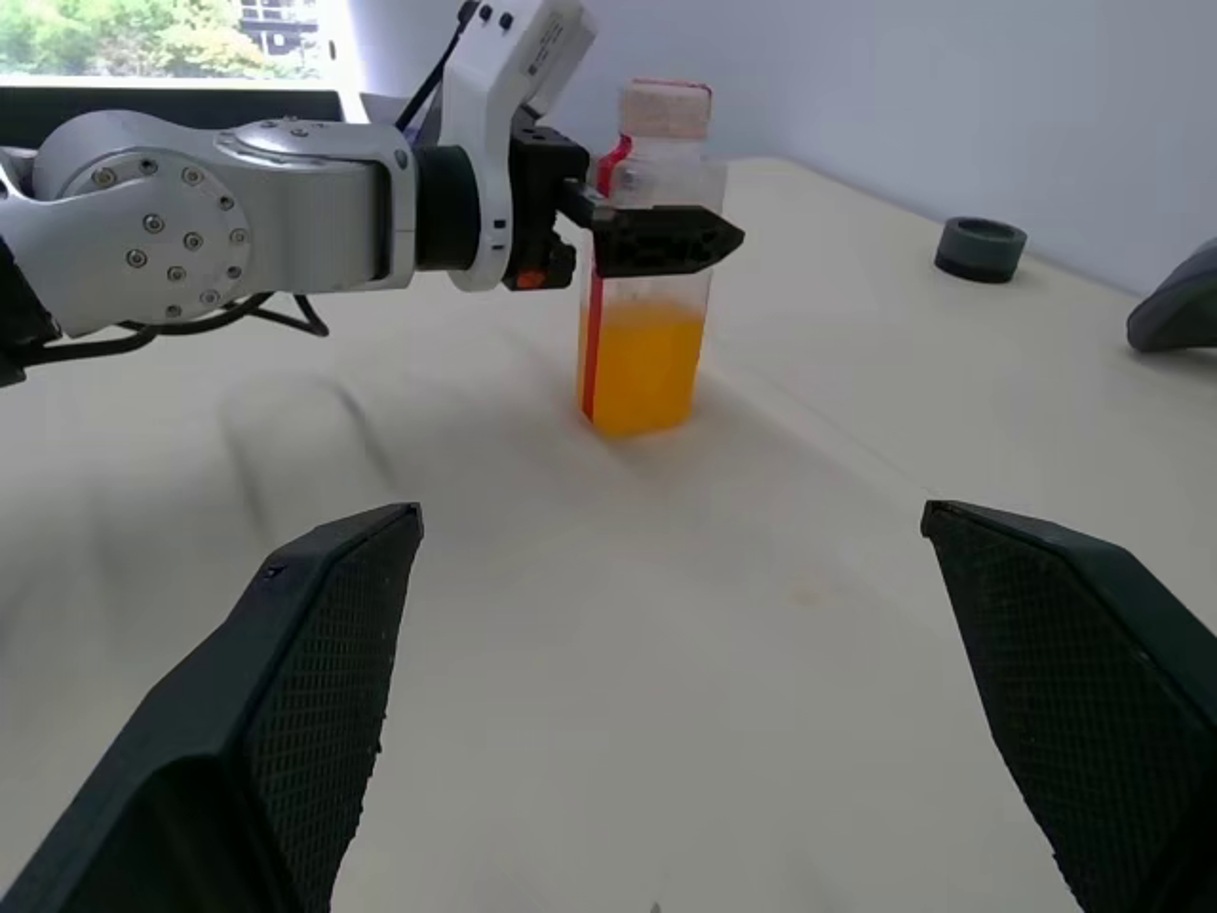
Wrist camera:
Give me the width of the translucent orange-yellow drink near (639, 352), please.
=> about 55 millimeters
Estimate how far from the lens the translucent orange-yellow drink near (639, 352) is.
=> about 336 millimeters
